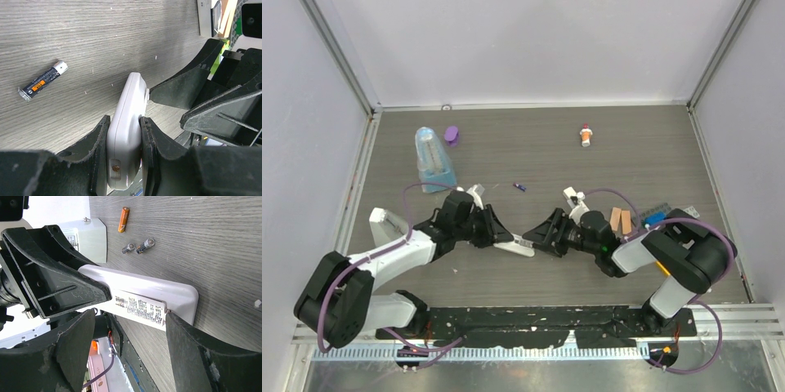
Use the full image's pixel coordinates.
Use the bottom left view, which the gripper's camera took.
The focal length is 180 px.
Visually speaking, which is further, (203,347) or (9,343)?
(9,343)

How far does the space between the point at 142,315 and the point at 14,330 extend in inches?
28.20

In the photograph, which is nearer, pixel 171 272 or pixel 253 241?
pixel 253 241

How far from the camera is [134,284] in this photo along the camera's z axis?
0.528 ft

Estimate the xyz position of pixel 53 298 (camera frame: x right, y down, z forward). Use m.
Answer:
(-0.087, 0.005, 0.201)

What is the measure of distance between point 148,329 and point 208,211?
0.18 m

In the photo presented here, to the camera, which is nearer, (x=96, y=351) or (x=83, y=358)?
(x=83, y=358)

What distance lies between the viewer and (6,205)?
196mm

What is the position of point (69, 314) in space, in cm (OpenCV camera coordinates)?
(-15.0, 4.9, 43.3)

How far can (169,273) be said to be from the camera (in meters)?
0.19

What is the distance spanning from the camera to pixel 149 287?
15.4 centimetres

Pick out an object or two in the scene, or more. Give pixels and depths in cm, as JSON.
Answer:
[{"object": "orange battery", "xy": [123, 219], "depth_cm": 27.6}]

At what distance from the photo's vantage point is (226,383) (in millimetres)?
57

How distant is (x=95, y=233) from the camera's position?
1.323ft

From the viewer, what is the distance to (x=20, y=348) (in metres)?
0.07

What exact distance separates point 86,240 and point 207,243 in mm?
326

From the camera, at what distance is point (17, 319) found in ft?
2.25

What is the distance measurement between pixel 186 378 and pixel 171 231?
0.14 meters
